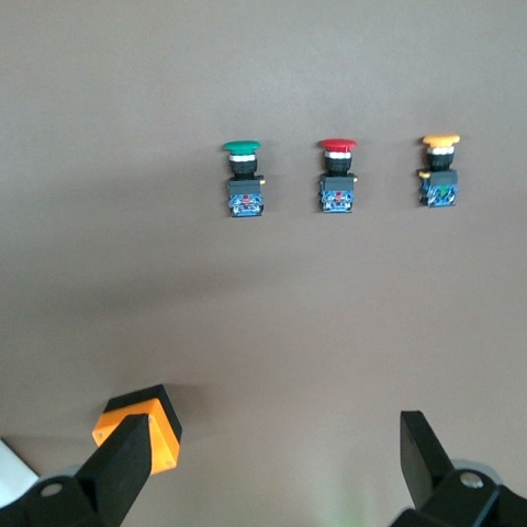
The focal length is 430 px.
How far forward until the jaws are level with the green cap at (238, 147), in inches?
approximately 11.3 inches

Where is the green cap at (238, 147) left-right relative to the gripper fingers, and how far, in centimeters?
5.2 centimeters left

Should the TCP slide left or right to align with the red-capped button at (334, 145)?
right

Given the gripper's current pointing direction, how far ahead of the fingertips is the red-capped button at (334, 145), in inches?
approximately 11.7 inches

